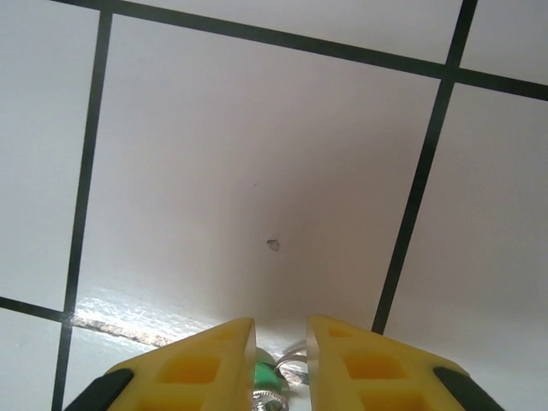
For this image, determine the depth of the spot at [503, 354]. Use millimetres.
~103 mm
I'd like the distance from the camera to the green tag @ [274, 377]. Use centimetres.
~10.8 cm
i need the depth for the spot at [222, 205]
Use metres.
~0.103 m
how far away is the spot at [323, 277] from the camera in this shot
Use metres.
~0.104 m
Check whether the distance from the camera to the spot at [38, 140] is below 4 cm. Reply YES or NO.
NO
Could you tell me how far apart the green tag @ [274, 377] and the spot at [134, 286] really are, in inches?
~2.1 in
